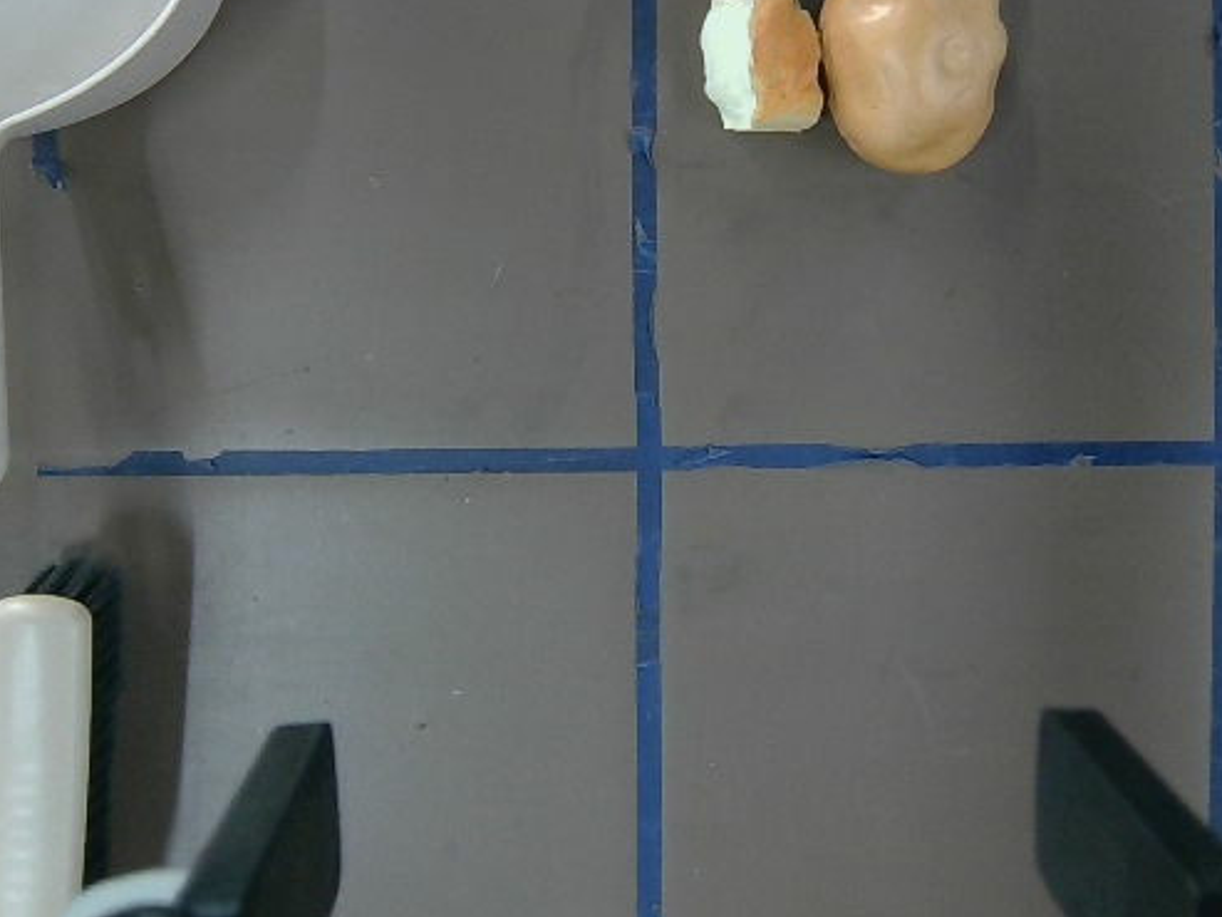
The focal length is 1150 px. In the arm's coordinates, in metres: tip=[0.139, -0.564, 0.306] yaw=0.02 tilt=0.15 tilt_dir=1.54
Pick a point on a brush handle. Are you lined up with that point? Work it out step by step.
Brush handle: pixel (33, 635)
Going straight down, the gripper lands at: (620, 496)
Gap right in the image ≈ -0.217 m
Gap up in the image ≈ -0.040 m
Image right, in the arm's axes = (cos(yaw), sin(yaw)) = (cos(0.02), sin(0.02)) = (1.000, 0.020)
Image up, in the arm's axes = (-sin(yaw), cos(yaw)) = (-0.020, 1.000)
Move = gap right × image right + gap up × image up = -0.217 × (1.000, 0.020) + (-0.040) × (-0.020, 1.000) = (-0.216, -0.044) m
Target = tip + move = (0.139, -0.564) + (-0.216, -0.044) = (-0.077, -0.608) m
Distance to move = √((-0.216)² + (-0.044)²) = 0.220 m
Lined up (within 0.02 m)? 0.220 ≥ 0.02, so no
